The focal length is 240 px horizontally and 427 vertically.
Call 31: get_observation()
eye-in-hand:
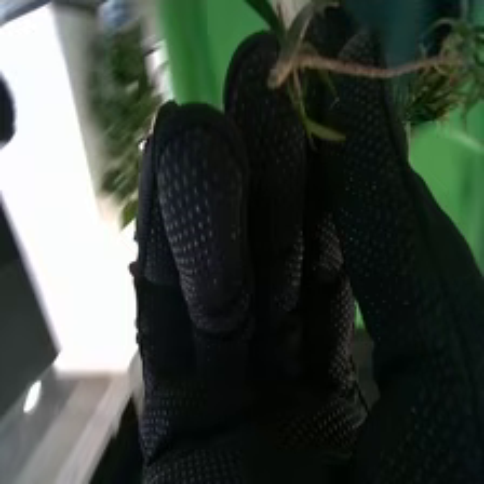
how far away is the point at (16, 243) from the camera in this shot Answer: 0.67 m or so.
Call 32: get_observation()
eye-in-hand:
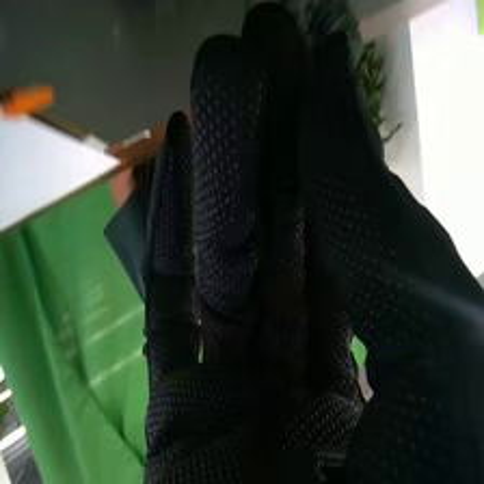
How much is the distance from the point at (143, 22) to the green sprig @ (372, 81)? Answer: Close to 2.92 m.
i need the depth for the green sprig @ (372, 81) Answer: That's 2.52 m.
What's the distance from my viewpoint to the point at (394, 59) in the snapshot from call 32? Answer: 2.33 m from the camera.
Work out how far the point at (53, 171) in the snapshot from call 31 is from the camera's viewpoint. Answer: It's about 2.34 m away.
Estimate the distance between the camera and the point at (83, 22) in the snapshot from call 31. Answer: Its depth is about 2.15 m.
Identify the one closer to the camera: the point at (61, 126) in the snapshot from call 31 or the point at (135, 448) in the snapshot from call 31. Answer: Pretty sure it's the point at (61, 126) in the snapshot from call 31.
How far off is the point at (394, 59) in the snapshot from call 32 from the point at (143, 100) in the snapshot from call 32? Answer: approx 2.81 m
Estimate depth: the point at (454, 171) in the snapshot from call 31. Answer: Roughly 1.13 m from the viewpoint.
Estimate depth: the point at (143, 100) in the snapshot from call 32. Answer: 0.16 m.
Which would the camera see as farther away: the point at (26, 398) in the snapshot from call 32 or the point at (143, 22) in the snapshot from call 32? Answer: Looks like the point at (26, 398) in the snapshot from call 32.
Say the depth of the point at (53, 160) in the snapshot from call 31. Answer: Approximately 2.32 m.
